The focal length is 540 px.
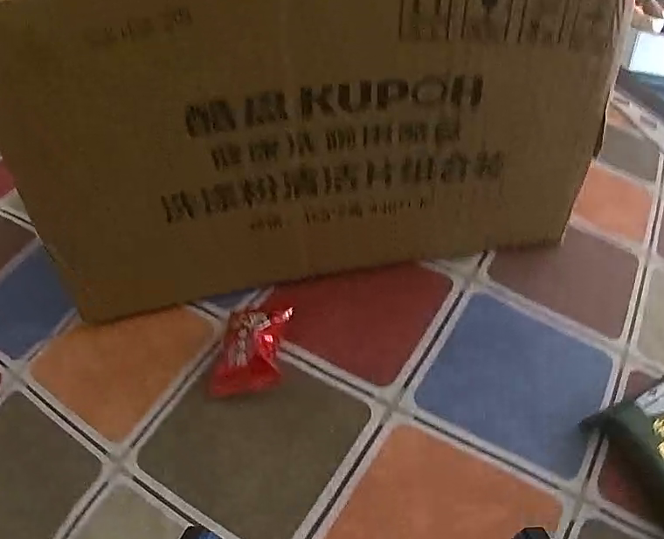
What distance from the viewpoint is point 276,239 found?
0.217 metres

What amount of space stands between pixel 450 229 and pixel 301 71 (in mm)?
100

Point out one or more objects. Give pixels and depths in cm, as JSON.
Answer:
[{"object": "cardboard box", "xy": [301, 102], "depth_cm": 17.7}]

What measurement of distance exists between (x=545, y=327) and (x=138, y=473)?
175mm

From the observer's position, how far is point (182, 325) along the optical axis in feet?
0.741

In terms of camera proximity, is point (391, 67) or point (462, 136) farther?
point (462, 136)

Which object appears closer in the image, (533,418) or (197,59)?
(197,59)

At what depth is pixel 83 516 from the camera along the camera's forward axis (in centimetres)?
16.4

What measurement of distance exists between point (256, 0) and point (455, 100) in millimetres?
78

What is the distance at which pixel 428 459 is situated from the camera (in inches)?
6.90

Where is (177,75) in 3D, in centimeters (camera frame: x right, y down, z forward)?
(-4.9, -6.4, 16.0)

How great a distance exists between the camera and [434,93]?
0.598 feet

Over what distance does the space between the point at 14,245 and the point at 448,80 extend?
256 millimetres

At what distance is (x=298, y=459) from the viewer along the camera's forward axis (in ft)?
0.583

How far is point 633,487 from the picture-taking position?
0.528 ft

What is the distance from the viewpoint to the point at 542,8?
0.162 metres

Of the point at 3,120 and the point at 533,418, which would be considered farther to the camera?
the point at 533,418

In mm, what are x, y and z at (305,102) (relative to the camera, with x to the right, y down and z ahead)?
(-9, -57, 177)
